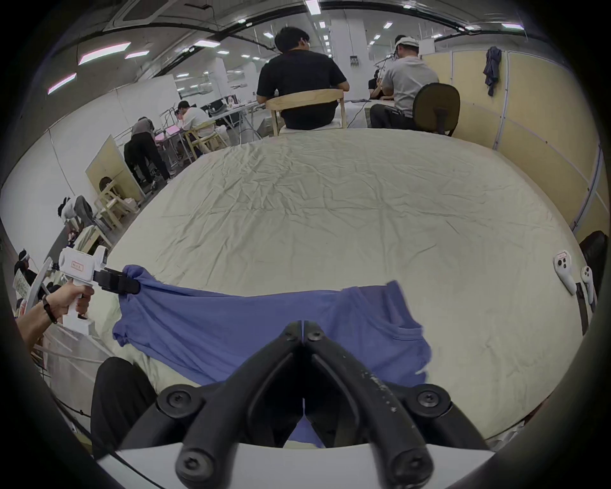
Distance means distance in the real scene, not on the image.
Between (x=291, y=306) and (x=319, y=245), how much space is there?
0.125 m

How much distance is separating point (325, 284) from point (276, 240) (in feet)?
0.438

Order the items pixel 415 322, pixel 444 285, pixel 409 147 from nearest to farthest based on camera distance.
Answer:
1. pixel 415 322
2. pixel 444 285
3. pixel 409 147

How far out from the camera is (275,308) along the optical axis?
236 mm

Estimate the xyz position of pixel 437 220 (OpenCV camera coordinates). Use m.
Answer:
(0.269, -0.050, 0.304)

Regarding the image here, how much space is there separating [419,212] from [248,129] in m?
1.885

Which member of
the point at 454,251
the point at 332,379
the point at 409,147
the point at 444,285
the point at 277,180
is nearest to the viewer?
the point at 332,379

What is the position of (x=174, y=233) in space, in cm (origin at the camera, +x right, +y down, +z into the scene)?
(-38.1, -3.2, 43.6)

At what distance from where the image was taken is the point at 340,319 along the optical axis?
20.9 centimetres

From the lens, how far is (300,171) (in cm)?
52.4

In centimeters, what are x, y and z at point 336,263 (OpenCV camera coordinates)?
(5.0, 3.0, 28.6)

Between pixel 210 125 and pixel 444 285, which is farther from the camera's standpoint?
pixel 210 125

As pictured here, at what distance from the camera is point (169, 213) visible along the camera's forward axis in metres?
0.533

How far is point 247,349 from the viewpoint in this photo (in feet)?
0.663

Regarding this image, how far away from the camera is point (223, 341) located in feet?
0.711

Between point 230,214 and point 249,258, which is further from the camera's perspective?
point 230,214

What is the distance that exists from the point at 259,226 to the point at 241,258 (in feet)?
0.281

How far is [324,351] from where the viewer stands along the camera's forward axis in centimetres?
7.3

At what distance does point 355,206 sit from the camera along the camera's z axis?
0.370 m

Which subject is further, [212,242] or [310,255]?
[212,242]

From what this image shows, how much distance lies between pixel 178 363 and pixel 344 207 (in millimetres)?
424

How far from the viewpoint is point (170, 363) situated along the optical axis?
194 millimetres

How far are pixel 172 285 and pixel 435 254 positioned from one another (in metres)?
0.508
